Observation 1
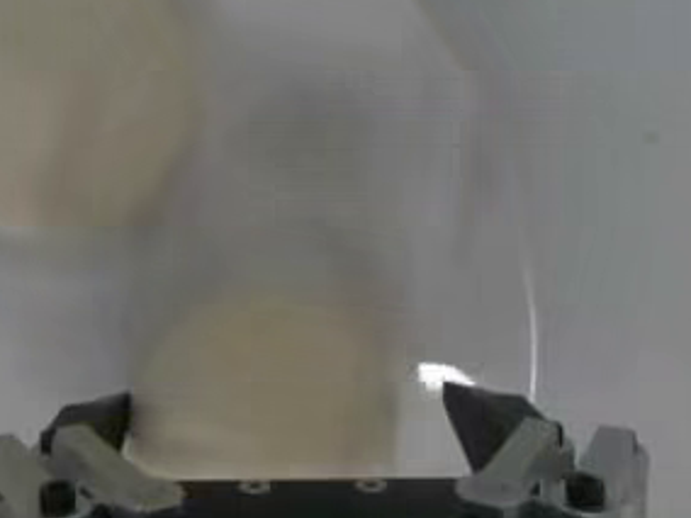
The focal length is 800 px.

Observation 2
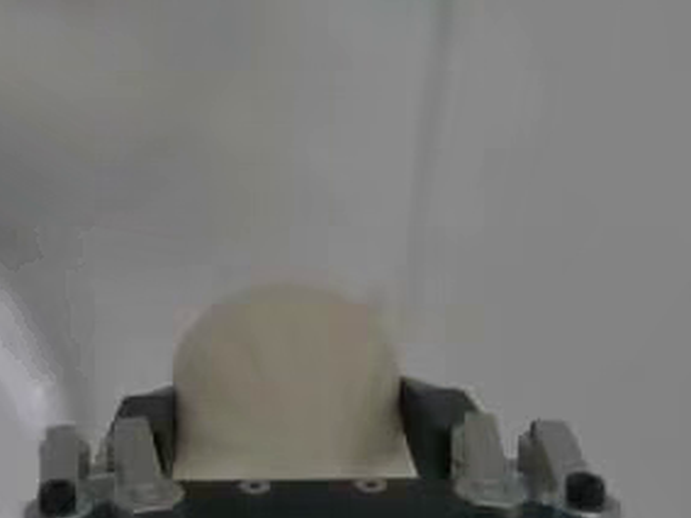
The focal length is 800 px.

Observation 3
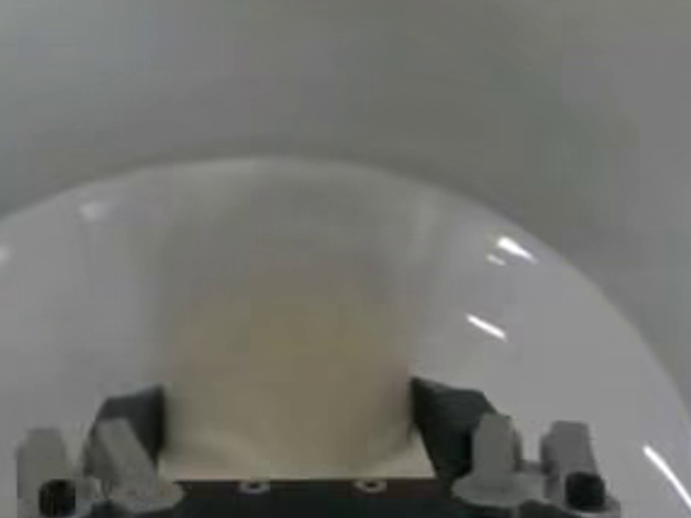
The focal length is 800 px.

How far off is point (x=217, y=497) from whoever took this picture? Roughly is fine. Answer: 16 centimeters
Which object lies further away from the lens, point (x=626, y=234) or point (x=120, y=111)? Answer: point (x=626, y=234)
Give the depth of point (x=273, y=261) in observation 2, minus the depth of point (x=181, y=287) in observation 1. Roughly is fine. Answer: 22 centimeters
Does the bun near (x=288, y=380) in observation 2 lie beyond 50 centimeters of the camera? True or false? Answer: false
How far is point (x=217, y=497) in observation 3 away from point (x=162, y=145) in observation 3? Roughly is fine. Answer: 11 centimeters
